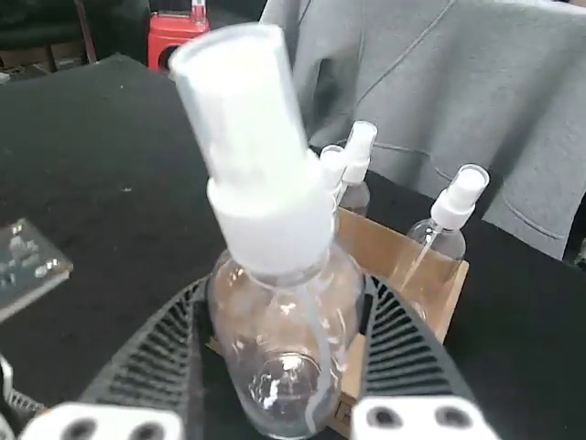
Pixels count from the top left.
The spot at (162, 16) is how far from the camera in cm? About 141.0 cm.
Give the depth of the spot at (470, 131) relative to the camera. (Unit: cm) The camera is 57.0 cm from the spot at (470, 131).
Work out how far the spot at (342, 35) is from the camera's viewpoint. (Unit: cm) I'd say 57.4 cm.
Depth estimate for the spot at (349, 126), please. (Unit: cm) Looks like 64.9 cm.
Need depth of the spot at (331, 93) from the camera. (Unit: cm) Its depth is about 63.7 cm.
